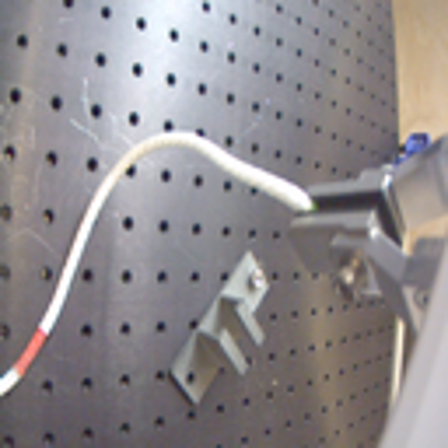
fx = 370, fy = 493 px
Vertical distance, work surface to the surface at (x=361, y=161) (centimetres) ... 0.0
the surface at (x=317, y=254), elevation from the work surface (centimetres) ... 12.9
